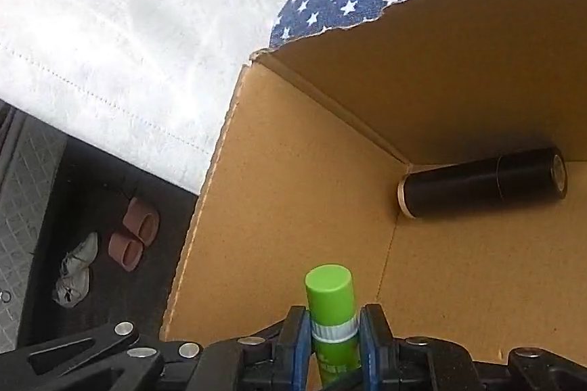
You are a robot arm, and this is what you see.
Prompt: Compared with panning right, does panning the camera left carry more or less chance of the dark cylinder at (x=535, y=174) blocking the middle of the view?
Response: Less.

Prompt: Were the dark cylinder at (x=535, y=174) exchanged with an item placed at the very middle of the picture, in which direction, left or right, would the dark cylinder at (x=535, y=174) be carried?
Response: Left.

